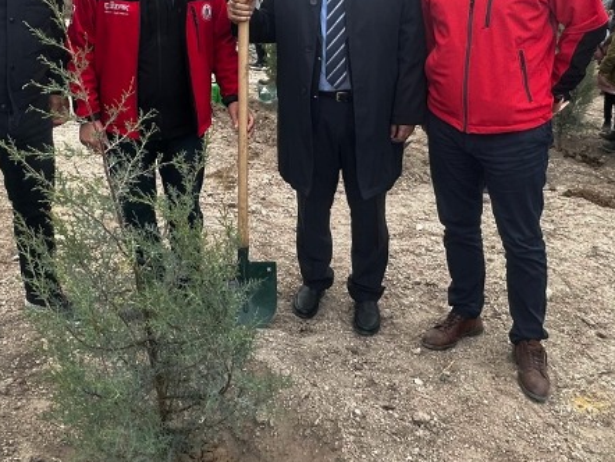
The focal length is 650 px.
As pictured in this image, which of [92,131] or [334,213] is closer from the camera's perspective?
[92,131]

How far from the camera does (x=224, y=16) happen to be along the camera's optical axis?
2.93 metres

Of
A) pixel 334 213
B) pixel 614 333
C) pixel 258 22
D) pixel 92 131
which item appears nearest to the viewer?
pixel 92 131

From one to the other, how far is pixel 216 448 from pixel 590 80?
6168 millimetres

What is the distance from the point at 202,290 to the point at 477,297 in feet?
5.72

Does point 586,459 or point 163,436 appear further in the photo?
point 586,459

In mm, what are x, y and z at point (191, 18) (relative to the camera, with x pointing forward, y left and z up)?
(2742, 517, 941)

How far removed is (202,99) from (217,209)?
2.01 m

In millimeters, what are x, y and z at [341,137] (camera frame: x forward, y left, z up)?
(3085, -155, 459)

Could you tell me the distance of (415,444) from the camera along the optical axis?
2791 mm

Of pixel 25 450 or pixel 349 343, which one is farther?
pixel 349 343

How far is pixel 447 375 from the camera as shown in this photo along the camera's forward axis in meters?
3.22

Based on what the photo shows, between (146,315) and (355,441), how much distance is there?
1.16m

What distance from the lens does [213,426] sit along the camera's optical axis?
2289mm

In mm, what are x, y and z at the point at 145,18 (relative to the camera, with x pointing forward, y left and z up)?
(2670, 704, 920)

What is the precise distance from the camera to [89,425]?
2.11 metres

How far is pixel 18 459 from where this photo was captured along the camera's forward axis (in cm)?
254

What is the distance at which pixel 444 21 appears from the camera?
2802mm

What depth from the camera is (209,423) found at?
225cm

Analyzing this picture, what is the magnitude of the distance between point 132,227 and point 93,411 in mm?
585

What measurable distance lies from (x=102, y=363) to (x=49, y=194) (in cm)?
60

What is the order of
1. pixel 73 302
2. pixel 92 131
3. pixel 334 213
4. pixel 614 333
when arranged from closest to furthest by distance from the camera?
pixel 73 302
pixel 92 131
pixel 614 333
pixel 334 213

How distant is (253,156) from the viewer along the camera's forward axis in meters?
6.02
